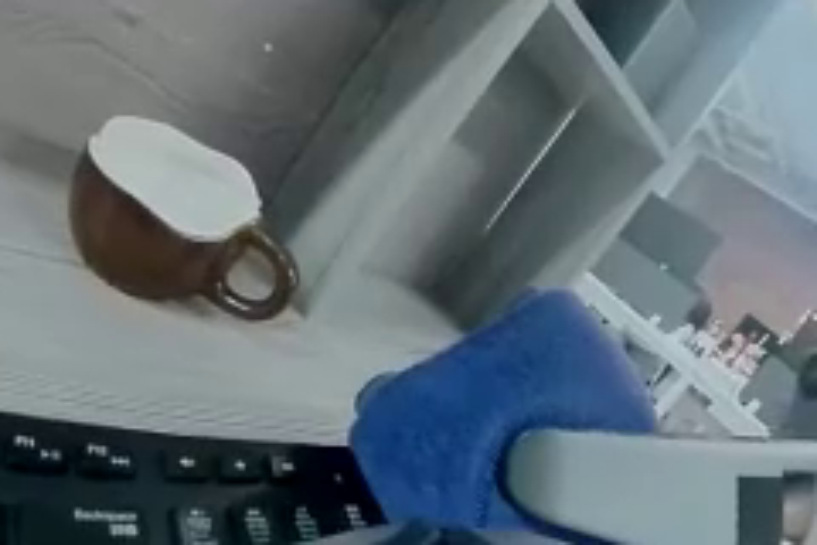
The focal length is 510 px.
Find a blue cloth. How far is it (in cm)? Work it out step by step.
Pixel: (546, 369)
Edge pixels: (375, 498), (623, 355)
Apparent size = √((623 - 375)² + (498 - 355)²) = 286 px
True size ≈ 9.3 cm
Depth = focal length · true size / apparent size = 510 · 9.3 / 286 = 16.6 cm
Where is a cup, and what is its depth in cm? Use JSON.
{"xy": [168, 209], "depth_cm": 22.5}
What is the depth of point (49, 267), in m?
0.215
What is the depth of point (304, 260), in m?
0.369
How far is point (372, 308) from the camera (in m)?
0.452
